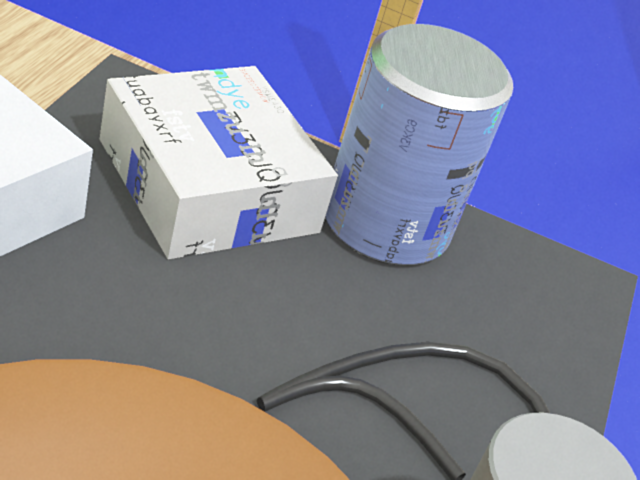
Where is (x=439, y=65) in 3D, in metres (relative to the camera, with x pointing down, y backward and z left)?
(-0.086, -0.540, -0.059)

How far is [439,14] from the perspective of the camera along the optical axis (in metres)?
2.500

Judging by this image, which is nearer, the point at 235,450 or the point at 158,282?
the point at 235,450

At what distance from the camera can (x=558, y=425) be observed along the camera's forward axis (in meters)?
0.412

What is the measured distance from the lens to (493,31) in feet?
8.202

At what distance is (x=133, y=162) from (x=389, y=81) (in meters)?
0.143

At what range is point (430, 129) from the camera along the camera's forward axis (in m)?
0.529

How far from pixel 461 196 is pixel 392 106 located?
0.069 metres

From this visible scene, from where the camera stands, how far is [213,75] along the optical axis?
0.612 meters

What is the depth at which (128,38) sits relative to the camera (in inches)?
83.45

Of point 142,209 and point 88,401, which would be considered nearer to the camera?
point 88,401

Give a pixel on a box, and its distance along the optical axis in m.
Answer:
[214,160], 0.554 m

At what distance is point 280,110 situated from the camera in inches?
23.68

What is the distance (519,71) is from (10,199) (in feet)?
6.554

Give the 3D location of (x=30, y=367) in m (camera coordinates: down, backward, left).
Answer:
(0.053, -0.455, 0.120)

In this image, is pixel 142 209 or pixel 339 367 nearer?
pixel 339 367

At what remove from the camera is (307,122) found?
6.720ft

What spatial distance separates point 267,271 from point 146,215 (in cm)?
6.9
